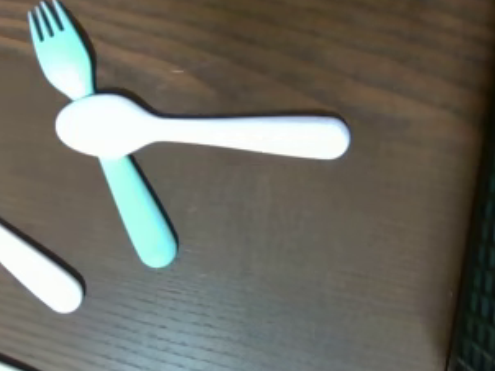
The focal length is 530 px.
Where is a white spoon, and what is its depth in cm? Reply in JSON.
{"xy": [105, 127], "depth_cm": 29.1}
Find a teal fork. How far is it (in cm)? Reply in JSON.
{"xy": [63, 53], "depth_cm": 28.7}
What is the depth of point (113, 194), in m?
0.297
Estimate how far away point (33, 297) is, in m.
0.309
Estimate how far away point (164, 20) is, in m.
0.290
